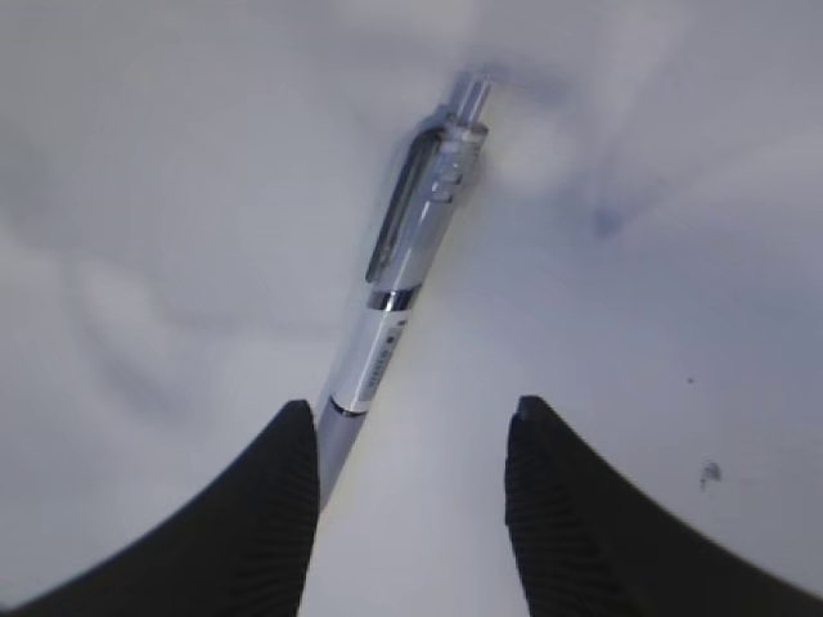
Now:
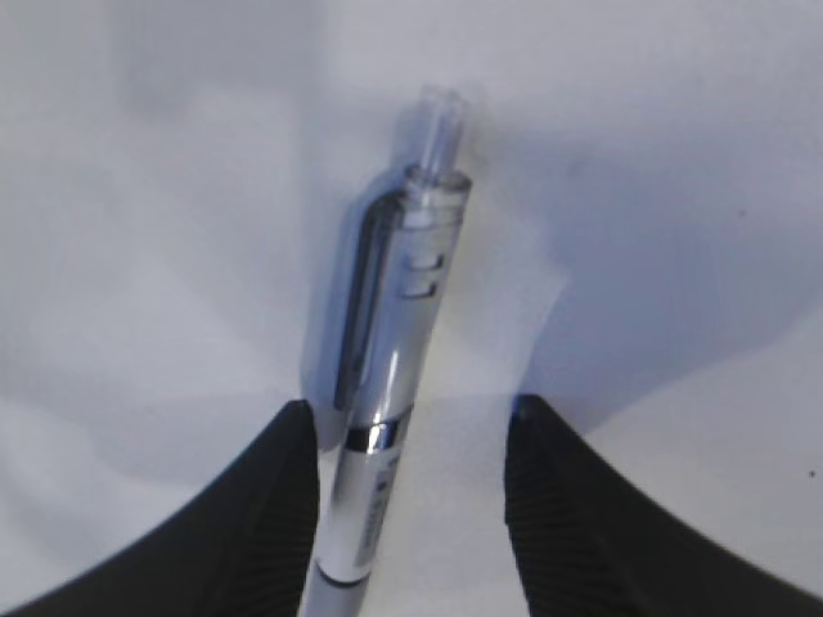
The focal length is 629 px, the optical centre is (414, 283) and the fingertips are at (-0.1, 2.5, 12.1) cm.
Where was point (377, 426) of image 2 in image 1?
[395, 292]
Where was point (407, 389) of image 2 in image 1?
[421, 268]
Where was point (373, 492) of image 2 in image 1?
[383, 342]
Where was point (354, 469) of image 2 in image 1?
[372, 322]
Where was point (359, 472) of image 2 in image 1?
[375, 325]
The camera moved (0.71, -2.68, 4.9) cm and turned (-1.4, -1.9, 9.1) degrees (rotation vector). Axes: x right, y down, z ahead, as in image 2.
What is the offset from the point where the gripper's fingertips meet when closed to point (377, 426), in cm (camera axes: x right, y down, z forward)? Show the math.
Same point in image 1: (395, 292)
Lens distortion: small
Without the rotation = (395, 292) rotated by (1.4, 1.9, -9.1) degrees = (416, 278)
Parallax in y = 278 - 426 = -148 px
Pixels from centre = 278 - 283 = -5 px
Depth = (focal length * move down - pixels from centre * move ahead) / parallax = (629 * (-2.68) - (-5) * 4.9) / (-148) = (-1685.72 - (-24.5)) / (-148) = -1661.22 / (-148) = 11.2 cm
Right of the camera = (x - centre x) * depth / focal length = (377 - 414) * 11.2 / 629 = -0.7 cm
Down from the camera = (y - centre y) * depth / focal length = (426 - 283) * 11.2 / 629 = 2.5 cm
Offset = (right, down, depth) - fingertips = (-0.7, 2.5, 11.2) - (-0.1, 2.5, 12.1) = (-0.6, 0.0, -0.9) cm
Between the fingers? yes
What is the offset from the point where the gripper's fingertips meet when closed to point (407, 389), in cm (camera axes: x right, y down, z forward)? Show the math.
Same point in image 1: (421, 268)
Lens distortion: small
Without the rotation = (421, 268) rotated by (1.4, 1.9, -9.1) degrees = (438, 250)
Parallax in y = 250 - 389 = -139 px
Pixels from centre = 250 - 283 = -33 px
Depth = (focal length * move down - pixels from centre * move ahead) / parallax = (629 * (-2.68) - (-33) * 4.9) / (-139) = (-1685.72 - (-161.7)) / (-139) = -1524.02 / (-139) = 11.0 cm
Right of the camera = (x - centre x) * depth / focal length = (407 - 414) * 11.0 / 629 = -0.1 cm
Down from the camera = (y - centre y) * depth / focal length = (389 - 283) * 11.0 / 629 = 1.9 cm
Offset = (right, down, depth) - fingertips = (-0.1, 1.9, 11.0) - (-0.1, 2.5, 12.1) = (0.0, -0.6, -1.1) cm
Between the fingers? maybe
